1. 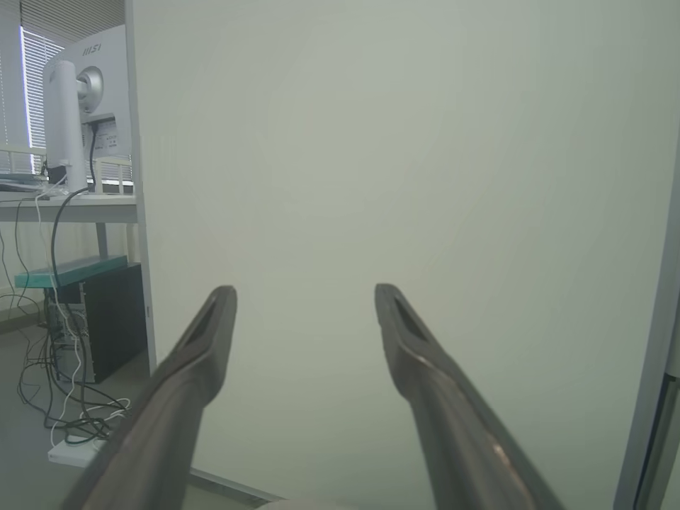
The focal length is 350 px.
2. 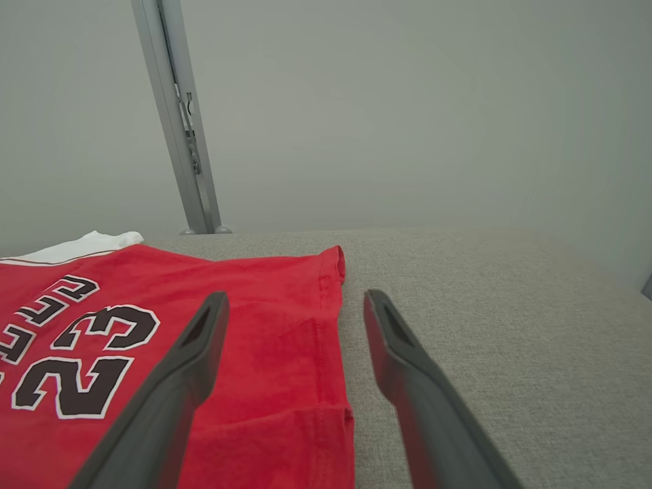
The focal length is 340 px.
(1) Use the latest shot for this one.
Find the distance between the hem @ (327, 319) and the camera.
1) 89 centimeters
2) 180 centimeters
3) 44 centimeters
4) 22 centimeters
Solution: 4)
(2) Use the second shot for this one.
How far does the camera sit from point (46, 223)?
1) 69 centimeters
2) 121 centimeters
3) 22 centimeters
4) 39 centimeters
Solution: 1)
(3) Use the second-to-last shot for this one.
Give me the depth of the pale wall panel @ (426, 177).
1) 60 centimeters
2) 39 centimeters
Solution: 1)
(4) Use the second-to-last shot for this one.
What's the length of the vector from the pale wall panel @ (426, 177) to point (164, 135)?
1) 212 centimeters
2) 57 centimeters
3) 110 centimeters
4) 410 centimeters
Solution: 2)
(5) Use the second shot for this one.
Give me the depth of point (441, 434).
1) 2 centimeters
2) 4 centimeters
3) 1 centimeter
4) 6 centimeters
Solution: 4)
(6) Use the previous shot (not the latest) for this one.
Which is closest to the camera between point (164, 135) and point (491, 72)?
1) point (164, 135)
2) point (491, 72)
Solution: 2)
